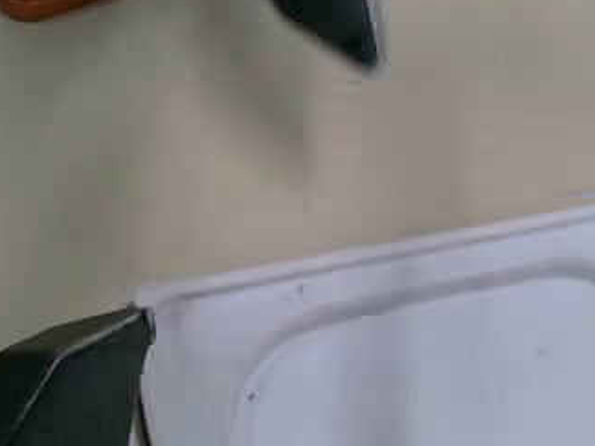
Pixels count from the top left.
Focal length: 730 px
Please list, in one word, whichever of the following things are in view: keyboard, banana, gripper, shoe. Gripper
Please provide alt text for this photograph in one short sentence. Two dark gripper fingers are positioned near a white panel with a rounded groove on a cream surface, with part of an orange-brown object at the upper left.
distance from camera to the surface at (471, 419)? 176 millimetres
nearer the camera? the surface at (520, 221) or the point at (454, 397) the point at (454, 397)
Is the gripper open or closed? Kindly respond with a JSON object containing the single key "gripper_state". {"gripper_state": "open"}
